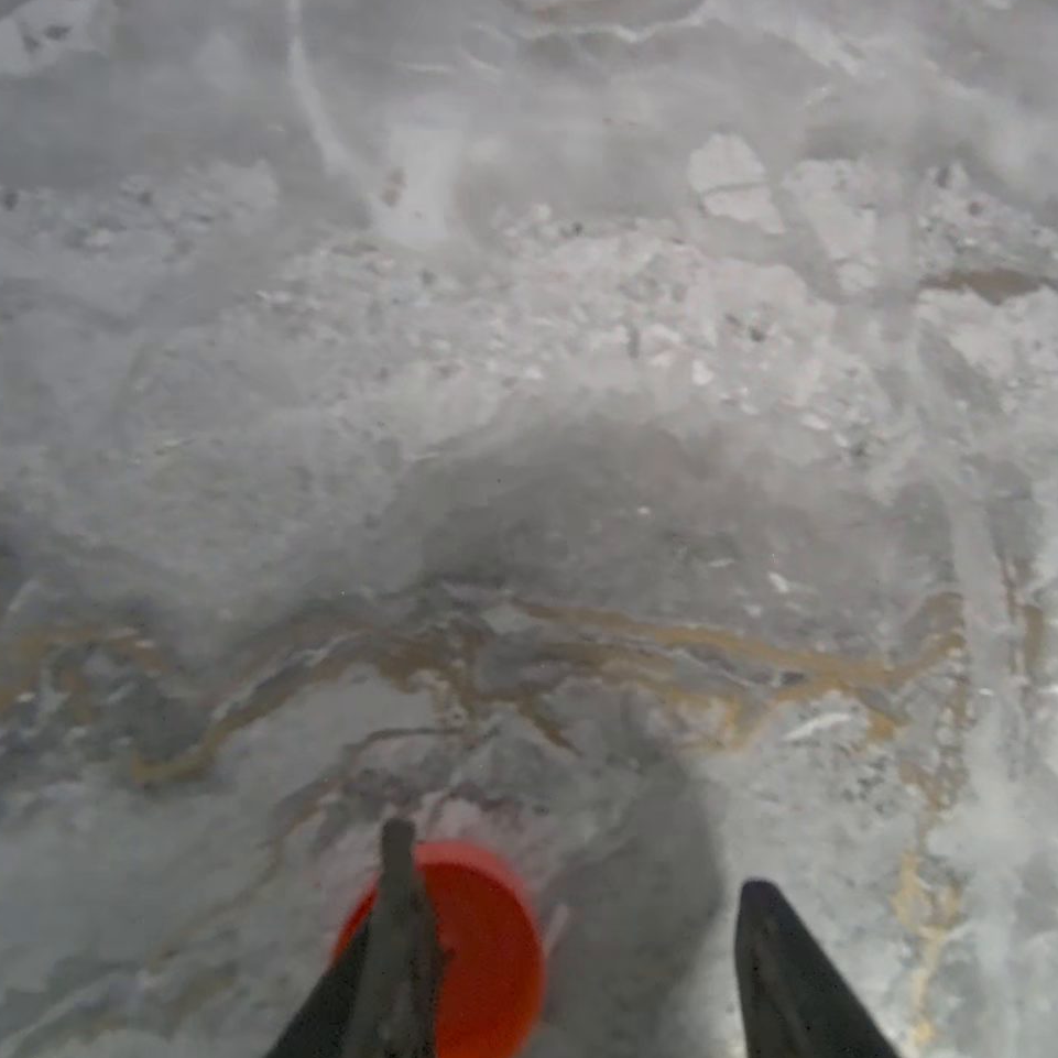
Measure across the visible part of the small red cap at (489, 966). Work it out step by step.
Physical span ≈ 1.3 cm
Edges: (443, 969), (544, 964)
Apparent span = √((544 - 443)² + (969 - 964)²) = 101 px
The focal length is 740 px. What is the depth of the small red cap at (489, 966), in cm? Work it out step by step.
Depth = focal length × physical span / apparent span = 740 × 1.3 / 101 = 9.5 cm
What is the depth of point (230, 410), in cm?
9.6
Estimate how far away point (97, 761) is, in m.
0.092
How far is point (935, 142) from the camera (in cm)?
11.0
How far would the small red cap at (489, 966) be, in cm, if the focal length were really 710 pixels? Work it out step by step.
Depth = focal length × physical span / apparent span = 710 × 1.3 / 101 = 9.1 cm
